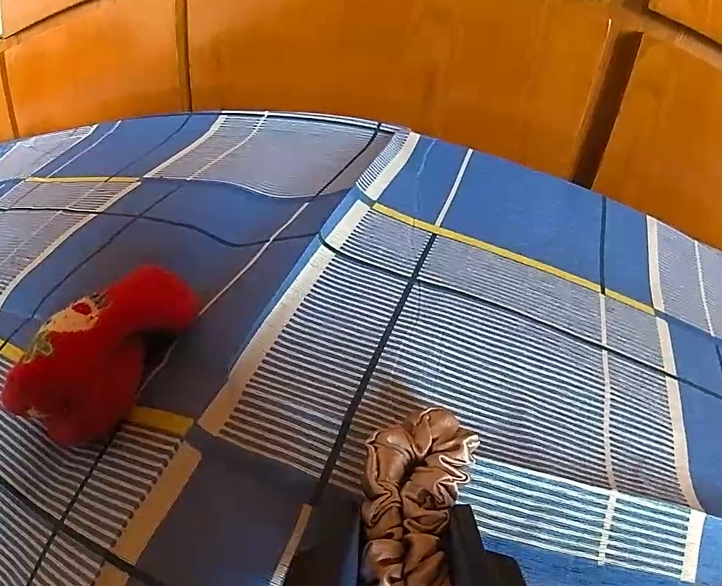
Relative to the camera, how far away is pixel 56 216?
25.0 cm

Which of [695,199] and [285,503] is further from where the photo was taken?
[695,199]

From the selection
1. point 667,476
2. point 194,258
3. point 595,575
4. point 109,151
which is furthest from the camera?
point 109,151

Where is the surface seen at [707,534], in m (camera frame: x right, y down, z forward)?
(0.123, 0.078, 0.104)

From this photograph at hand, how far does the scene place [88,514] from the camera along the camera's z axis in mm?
106

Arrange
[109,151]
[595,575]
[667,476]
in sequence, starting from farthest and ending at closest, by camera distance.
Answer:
[109,151]
[667,476]
[595,575]

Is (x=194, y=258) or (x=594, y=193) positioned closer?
(x=194, y=258)

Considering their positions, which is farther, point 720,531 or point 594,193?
point 594,193

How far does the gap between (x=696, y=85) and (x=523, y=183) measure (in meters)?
0.171

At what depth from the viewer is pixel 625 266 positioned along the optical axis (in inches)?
8.97

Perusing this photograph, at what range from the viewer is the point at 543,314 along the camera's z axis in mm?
190

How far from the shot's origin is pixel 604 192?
321 mm

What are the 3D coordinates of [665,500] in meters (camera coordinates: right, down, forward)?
(0.107, 0.067, 0.116)

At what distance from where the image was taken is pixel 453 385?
6.07 inches

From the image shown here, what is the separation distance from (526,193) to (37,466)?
0.937ft

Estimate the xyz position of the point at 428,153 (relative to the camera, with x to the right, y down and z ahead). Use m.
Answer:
(0.042, -0.094, 0.284)

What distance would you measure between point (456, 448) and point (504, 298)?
3.77 inches

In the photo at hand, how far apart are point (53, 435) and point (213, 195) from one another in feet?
0.570

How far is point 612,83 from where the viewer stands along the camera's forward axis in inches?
10.72

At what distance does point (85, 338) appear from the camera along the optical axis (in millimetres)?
118

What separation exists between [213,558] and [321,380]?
0.229ft

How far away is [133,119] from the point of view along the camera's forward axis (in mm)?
387

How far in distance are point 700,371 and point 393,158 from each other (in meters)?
0.215
